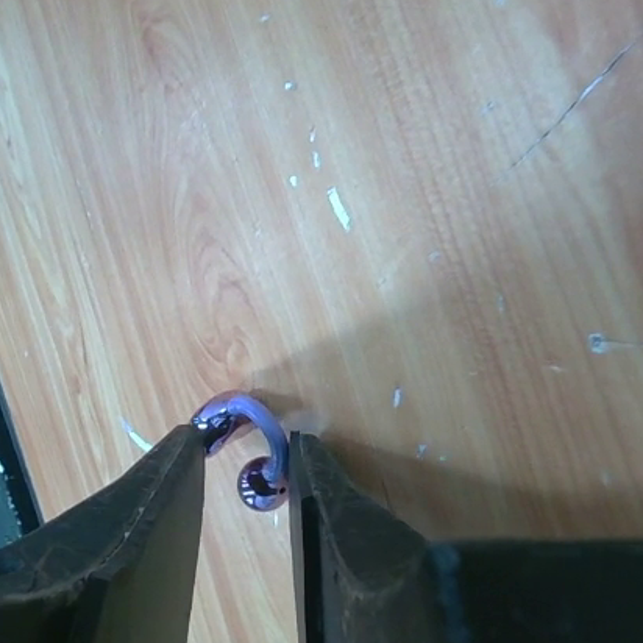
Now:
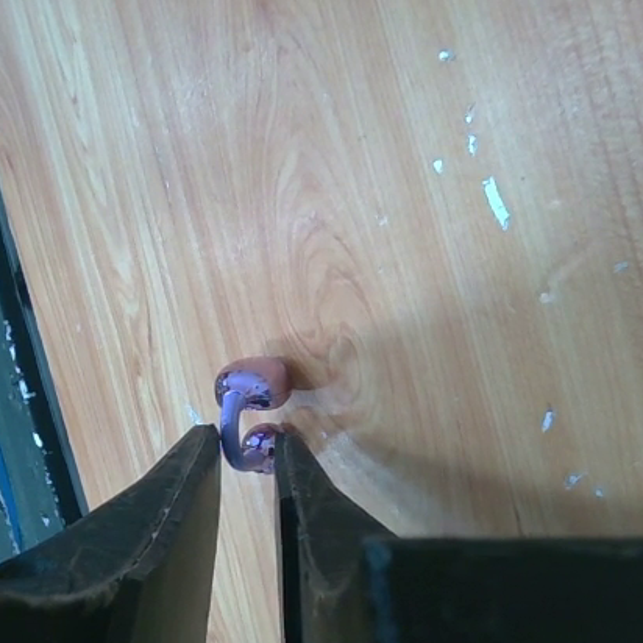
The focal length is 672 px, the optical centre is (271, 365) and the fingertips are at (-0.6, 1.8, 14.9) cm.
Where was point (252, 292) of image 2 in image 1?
[162, 307]
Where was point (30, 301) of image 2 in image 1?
out of view
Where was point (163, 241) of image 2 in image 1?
[89, 266]
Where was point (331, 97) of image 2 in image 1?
[208, 127]
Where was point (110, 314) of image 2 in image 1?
[51, 338]
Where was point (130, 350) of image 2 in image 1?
[70, 370]
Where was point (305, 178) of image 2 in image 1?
[195, 200]
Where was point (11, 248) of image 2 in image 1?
out of view
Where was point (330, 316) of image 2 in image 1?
[224, 321]
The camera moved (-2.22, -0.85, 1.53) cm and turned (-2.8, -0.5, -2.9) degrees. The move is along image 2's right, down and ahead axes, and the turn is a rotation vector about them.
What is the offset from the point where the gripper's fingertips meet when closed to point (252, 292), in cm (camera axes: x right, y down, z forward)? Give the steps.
Same point in image 1: (162, 307)
Lens distortion: small
Without the rotation = (162, 307) rotated by (2.8, 0.5, 2.9) degrees = (171, 269)
Shift in x = 171 - 252 = -81 px
Pixels from centre = 171 - 271 = -100 px
Depth = (focal length * move right - pixels from centre * move ahead) / shift = (672 * (-2.22) - (-100) * 1.53) / (-81) = (-1491.84 - (-153)) / (-81) = -1338.84 / (-81) = 16.5 cm
Right of the camera = (x - centre x) * depth / focal length = (252 - 271) * 16.5 / 672 = -0.5 cm
Down from the camera = (y - centre y) * depth / focal length = (292 - 365) * 16.5 / 672 = -1.8 cm
From the fingertips = (right, down, depth) - fingertips = (-0.5, -1.8, 16.5) - (-0.6, 1.8, 14.9) = (0.1, -3.6, 1.6) cm
Between the fingers? no
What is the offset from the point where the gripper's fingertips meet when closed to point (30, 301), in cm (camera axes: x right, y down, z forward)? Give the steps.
Same point in image 1: out of view, so can't triangulate
Estimated depth ~ 29.4 cm
Right of the camera = (x - centre x) * depth / focal length = (30 - 271) * 29.4 / 672 = -10.5 cm
Down from the camera = (y - centre y) * depth / focal length = (301 - 365) * 29.4 / 672 = -2.8 cm
From the fingertips = (right, down, depth) - fingertips = (-10.5, -2.8, 29.4) - (-0.6, 1.8, 14.9) = (-9.9, -4.6, 14.5) cm
Between the fingers? no
